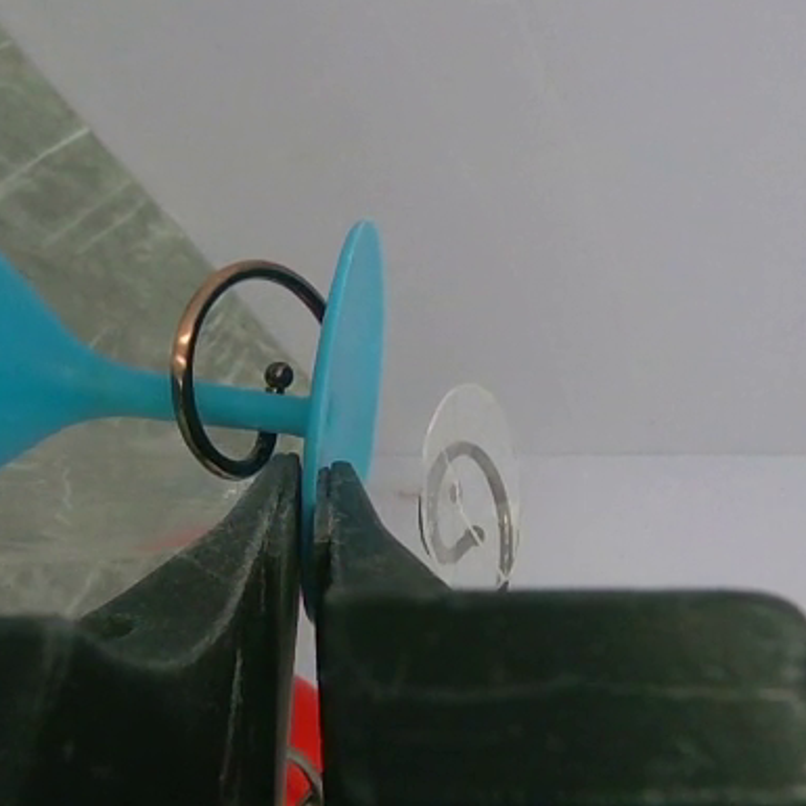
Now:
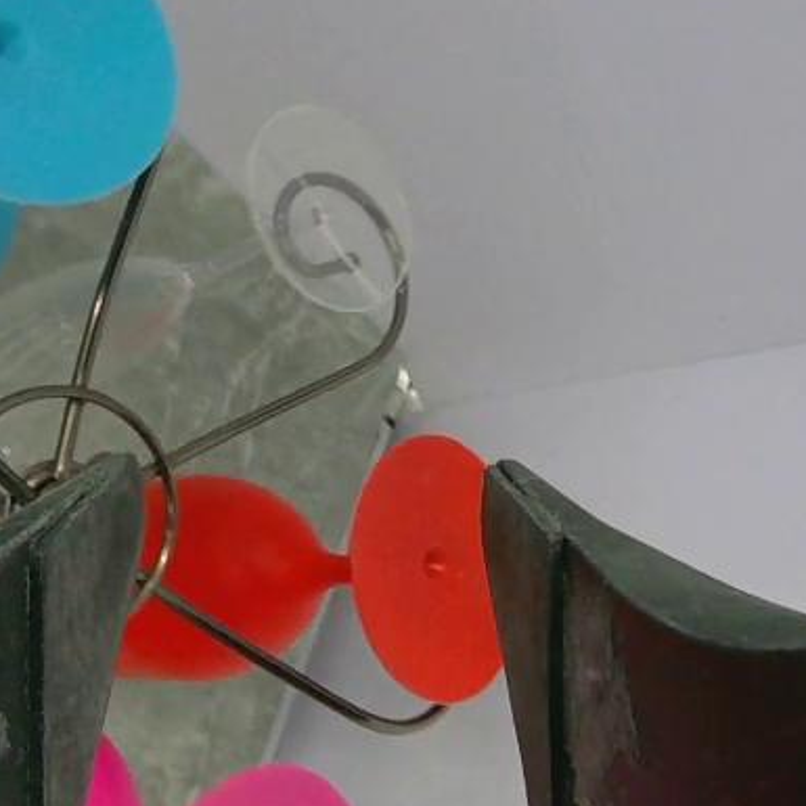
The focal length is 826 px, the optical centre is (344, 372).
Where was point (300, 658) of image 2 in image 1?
hidden
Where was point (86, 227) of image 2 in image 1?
[35, 281]
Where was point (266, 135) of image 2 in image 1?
[429, 427]
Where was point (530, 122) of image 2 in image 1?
[518, 236]
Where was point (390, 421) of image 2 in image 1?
hidden
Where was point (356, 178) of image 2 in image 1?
[483, 441]
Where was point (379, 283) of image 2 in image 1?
[493, 557]
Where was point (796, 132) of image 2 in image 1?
[765, 293]
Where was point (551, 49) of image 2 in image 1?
[558, 180]
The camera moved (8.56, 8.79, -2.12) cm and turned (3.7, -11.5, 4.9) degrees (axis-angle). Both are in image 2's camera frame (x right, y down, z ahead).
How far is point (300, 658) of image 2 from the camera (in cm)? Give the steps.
Match in image 1: hidden, so can't triangulate
Depth ≈ 63.0 cm
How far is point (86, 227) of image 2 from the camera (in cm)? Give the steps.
Match in image 1: (35, 281)
Lens distortion: small
Corrected for the turn = (35, 281) rotated by (-3.7, 11.5, -4.9) degrees = (210, 356)
Parallax in y = 356 - 227 = 129 px
Pixels from centre = 356 - 372 = -16 px
Depth = (focal length · move down - pixels from centre · move ahead) / parallax = (826 · 8.79 - (-16) · (-2.12)) / 129 = (7260.54 - 33.92) / 129 = 7226.62 / 129 = 56.0 cm
